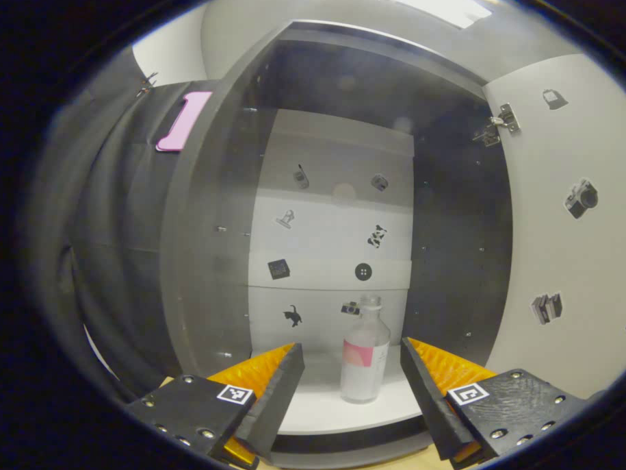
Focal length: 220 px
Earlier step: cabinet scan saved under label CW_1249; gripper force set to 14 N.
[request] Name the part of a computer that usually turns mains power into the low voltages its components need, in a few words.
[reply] The power supply unit
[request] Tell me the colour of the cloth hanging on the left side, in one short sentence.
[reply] The cloth is black.
[request] What's the z-distance of the point at [314, 108] from the camera? Roughly is fine. Answer in a sentence.
[reply] The range from the camera to the point at [314, 108] is 436 mm.
[request] Depth to the bottle at [364, 351], please. Roughly is fine. Answer in a sentence.
[reply] From where the picture was taken, the bottle at [364, 351] is about 231 mm away.
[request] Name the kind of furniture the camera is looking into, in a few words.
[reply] An open cabinet
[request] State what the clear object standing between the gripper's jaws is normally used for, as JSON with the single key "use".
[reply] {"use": "holding liquids"}
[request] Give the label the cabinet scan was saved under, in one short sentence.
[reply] The cabinet scan was saved under the label CW_1249.
